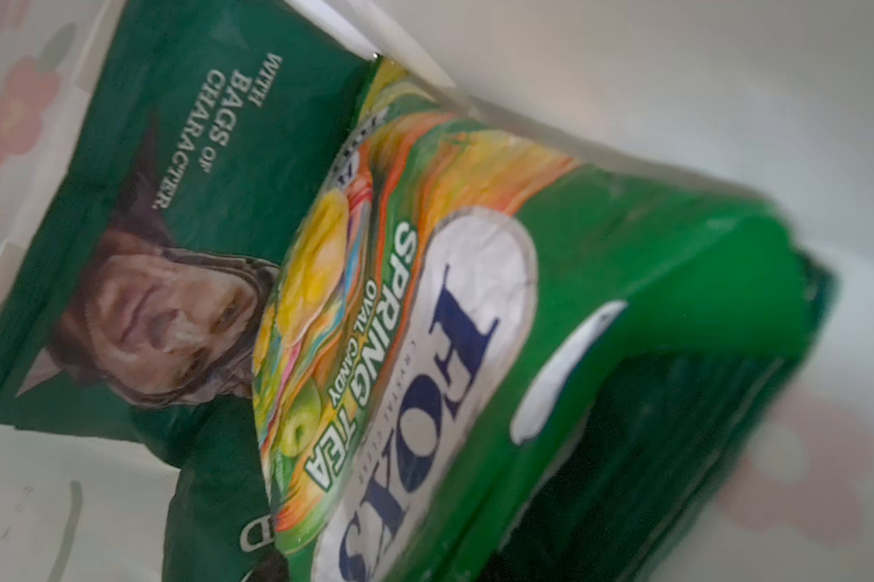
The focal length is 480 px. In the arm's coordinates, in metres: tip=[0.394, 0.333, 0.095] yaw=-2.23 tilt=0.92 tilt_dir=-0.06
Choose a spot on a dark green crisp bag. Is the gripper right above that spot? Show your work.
Dark green crisp bag: pixel (160, 198)
Going straight down, the gripper lands at: (370, 575)
Gap right in the image: about -0.076 m
Gap up in the image: about 0.094 m
Image right, in the arm's axes = (cos(yaw), sin(yaw)) = (cos(-2.23), sin(-2.23)) = (-0.612, -0.790)
Image up, in the arm's axes = (-sin(yaw), cos(yaw)) = (0.790, -0.612)
Move = gap right * image right + gap up * image up = -0.076 * (-0.612, -0.790) + 0.094 * (0.790, -0.612) = (0.121, 0.003) m
Goal = tip + move = (0.394, 0.333) + (0.121, 0.003) = (0.515, 0.336) m
Length of the move = sqrt(0.121^2 + 0.003^2) = 0.121 m
Lined up (within 0.02 m)? 0.121 >= 0.02, so no
